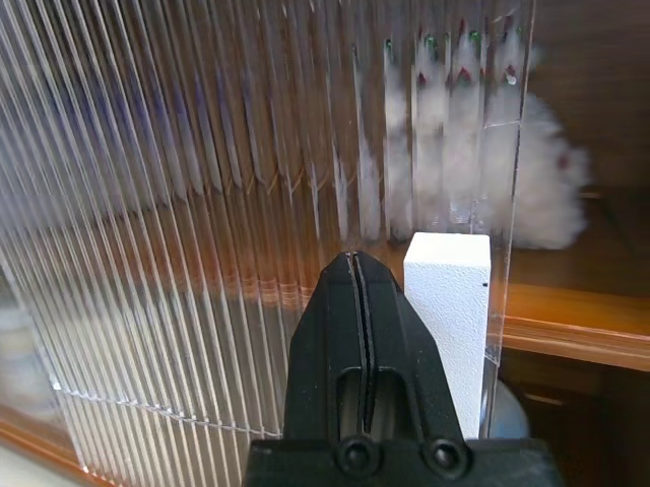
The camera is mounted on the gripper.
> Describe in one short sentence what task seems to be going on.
A gripper seems to be handling or moving a clear panel by the white block attached to it.
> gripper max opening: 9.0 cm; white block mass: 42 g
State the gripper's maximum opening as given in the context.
9.0 cm
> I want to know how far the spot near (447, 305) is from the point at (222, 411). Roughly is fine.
166 mm
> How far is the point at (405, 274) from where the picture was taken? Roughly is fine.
115 mm
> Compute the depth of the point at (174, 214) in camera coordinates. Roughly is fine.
186 mm
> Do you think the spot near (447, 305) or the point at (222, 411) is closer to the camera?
The spot near (447, 305)
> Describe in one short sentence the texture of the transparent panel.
The clear panel is covered in parallel raised ridges.
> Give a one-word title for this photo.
Gripper
